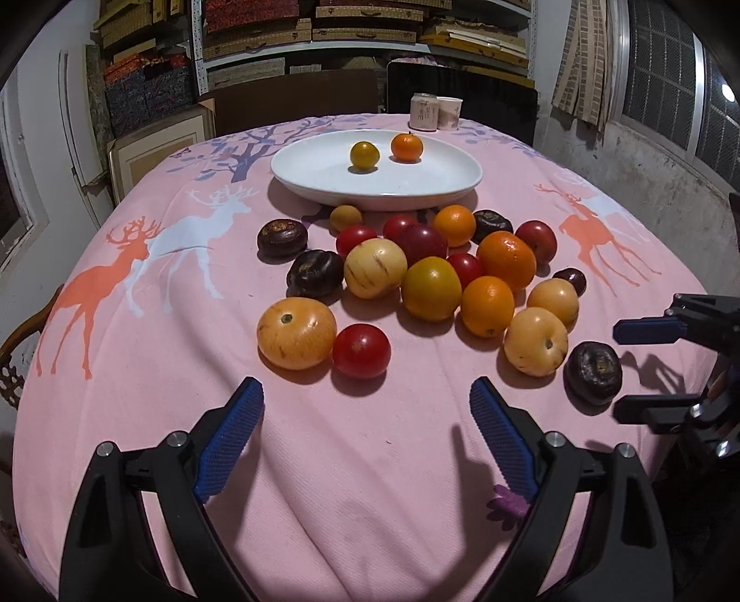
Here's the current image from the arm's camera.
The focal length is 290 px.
| farthest of the pink deer-print tablecloth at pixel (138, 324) and the red tomato | the pink deer-print tablecloth |
| sensor-to-small orange distance | 345 millimeters |
| the red tomato measured width | 29 millimeters |
| Distance (the small orange at pixel (407, 146), the small yellow fruit at pixel (364, 154)) | 70 millimeters |
